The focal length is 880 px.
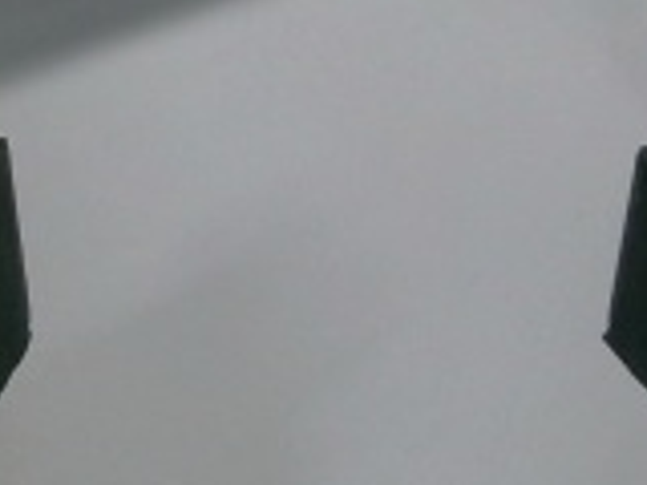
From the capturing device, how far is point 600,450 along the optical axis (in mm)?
211

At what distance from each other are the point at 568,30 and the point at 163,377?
183mm

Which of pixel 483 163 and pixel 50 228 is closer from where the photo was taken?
pixel 50 228

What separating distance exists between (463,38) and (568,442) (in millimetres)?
130

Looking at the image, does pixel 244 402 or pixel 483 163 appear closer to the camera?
pixel 244 402

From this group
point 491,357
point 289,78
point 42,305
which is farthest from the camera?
point 289,78

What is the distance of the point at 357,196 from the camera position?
231 millimetres

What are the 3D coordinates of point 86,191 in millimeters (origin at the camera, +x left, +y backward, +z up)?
(57, -208, 12)

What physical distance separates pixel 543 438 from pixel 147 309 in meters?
0.096

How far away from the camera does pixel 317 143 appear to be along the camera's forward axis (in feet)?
0.777

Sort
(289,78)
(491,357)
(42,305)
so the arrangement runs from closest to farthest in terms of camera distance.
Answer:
(42,305)
(491,357)
(289,78)

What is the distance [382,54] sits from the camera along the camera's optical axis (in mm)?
262

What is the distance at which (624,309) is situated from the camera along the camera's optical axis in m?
0.112

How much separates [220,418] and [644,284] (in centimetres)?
10.7

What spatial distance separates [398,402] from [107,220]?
0.080 metres

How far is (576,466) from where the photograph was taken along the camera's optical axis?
20.7 centimetres

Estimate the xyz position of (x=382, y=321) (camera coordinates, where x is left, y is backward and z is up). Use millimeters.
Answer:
(-14, -213, -19)

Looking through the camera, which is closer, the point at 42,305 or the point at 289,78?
the point at 42,305

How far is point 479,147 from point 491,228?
2.8 centimetres

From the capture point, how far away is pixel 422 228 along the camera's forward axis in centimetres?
23.2

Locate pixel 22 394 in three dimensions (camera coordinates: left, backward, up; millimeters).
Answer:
(62, -178, -31)

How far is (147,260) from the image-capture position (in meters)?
0.203

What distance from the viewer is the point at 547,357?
0.727ft
